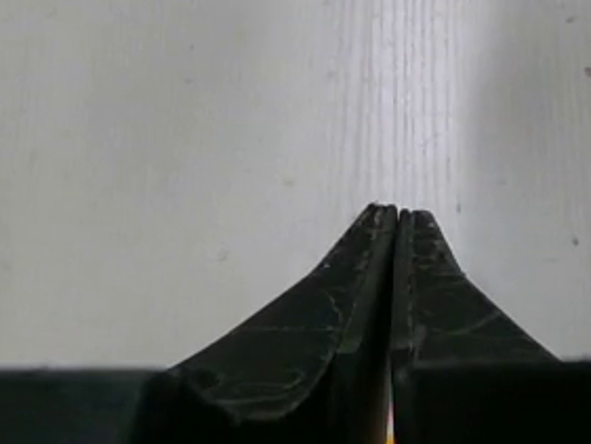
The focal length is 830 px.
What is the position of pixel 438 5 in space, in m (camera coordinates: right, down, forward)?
(0.062, -0.094, 0.346)

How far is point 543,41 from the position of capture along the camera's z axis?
33.0 cm

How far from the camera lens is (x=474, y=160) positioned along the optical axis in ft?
1.09

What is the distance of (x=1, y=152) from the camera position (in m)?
0.40

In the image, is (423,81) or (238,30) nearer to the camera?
(423,81)

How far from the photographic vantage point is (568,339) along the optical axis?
0.275 feet

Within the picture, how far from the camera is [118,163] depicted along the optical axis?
15.01 inches

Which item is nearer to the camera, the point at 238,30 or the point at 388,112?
the point at 388,112

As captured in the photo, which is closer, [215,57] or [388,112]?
[388,112]

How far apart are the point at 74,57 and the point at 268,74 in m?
0.10

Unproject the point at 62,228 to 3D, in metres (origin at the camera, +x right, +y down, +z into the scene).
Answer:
(-0.102, 0.002, 0.386)

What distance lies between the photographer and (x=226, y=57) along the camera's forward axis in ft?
1.22

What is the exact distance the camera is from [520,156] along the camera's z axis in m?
0.33

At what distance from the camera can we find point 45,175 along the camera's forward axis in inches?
15.40

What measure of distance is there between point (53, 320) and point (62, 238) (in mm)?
35

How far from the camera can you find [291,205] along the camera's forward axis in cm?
35.5

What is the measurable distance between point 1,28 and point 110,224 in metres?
0.11

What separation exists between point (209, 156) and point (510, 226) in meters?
0.13

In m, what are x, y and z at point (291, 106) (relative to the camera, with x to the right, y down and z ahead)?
(-0.001, -0.051, 0.360)

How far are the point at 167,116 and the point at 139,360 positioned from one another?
300mm
